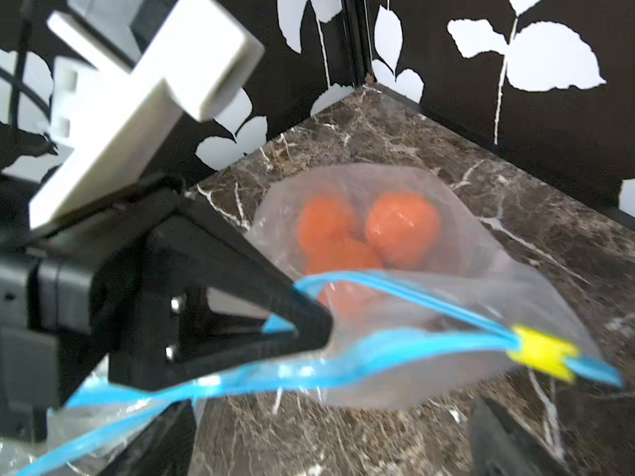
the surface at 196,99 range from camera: 0.10 m.
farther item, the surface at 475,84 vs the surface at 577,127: The surface at 475,84.
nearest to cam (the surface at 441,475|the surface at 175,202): The surface at 175,202.
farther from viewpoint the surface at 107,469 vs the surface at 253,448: The surface at 253,448.
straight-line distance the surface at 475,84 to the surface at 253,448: 0.48 m.
